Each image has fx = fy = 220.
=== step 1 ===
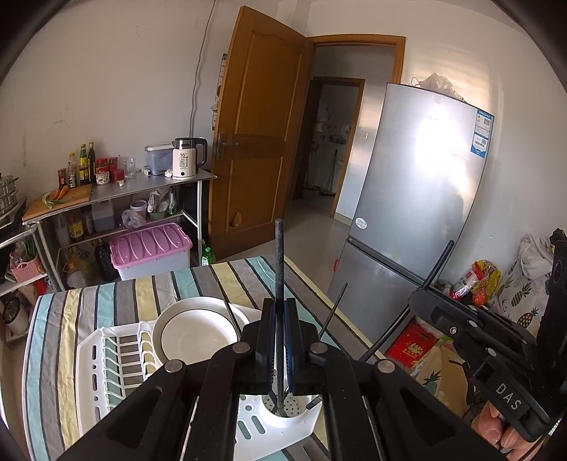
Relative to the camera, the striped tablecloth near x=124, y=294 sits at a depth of 39 cm.
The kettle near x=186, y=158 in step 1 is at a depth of 105 cm.
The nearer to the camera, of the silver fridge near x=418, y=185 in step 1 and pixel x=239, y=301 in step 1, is pixel x=239, y=301 in step 1.
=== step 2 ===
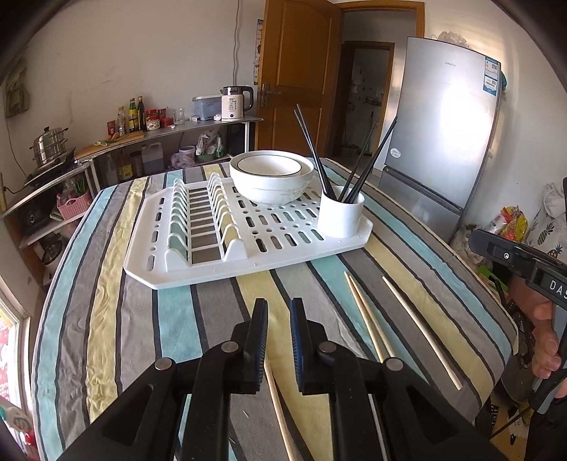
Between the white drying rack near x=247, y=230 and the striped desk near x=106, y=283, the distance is 23 cm.
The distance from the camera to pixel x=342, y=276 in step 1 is 111 cm.
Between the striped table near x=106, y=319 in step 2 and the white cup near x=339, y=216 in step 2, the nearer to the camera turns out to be the striped table.
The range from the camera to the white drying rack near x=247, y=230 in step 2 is 33 cm.
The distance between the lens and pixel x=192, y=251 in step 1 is 146 cm.
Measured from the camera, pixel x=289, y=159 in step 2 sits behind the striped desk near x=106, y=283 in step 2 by 18 cm.
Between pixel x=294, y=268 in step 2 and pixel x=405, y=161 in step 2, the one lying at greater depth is pixel x=405, y=161 in step 2.
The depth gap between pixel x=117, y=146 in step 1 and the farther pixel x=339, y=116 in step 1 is 198 cm.
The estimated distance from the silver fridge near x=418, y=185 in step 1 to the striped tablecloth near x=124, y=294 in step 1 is 102 cm.
